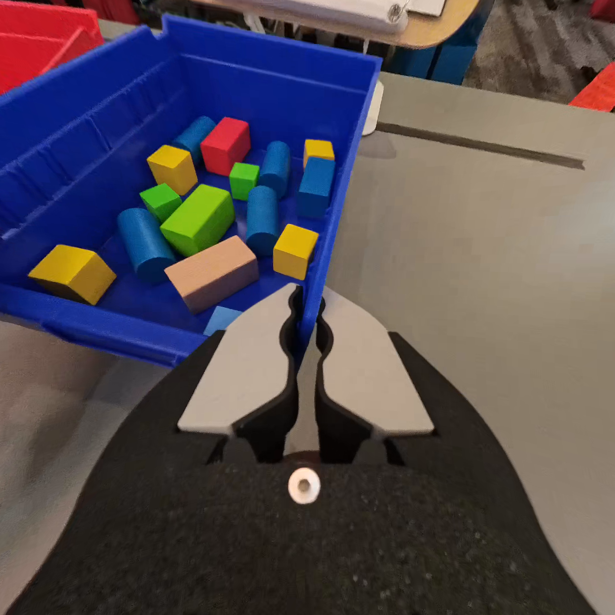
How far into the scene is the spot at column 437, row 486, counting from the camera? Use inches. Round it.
2 in
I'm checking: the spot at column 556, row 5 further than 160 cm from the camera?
yes
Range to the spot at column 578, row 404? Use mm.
229 mm
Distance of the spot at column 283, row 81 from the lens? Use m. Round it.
0.26 m
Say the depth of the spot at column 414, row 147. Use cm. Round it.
37 cm
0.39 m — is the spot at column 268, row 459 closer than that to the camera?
yes
